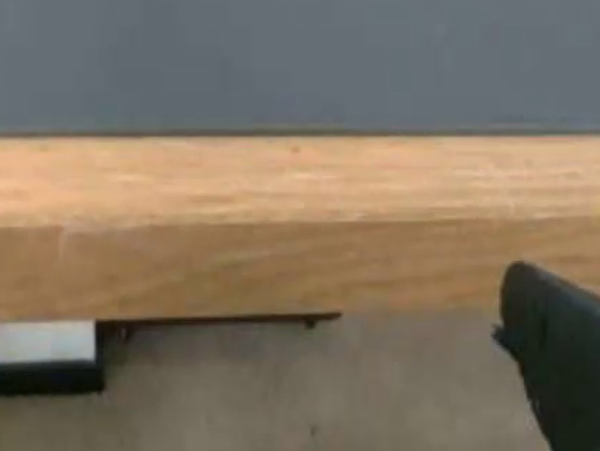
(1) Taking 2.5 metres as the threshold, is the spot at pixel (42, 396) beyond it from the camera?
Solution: Nope.
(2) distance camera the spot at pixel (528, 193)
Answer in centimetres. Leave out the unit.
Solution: 17.1
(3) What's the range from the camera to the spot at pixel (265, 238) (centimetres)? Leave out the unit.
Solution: 15.2
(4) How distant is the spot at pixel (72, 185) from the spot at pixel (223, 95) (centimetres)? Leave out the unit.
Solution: 4.7
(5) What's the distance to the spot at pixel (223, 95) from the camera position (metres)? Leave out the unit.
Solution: 0.178
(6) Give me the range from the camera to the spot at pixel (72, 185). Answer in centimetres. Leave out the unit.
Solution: 14.7
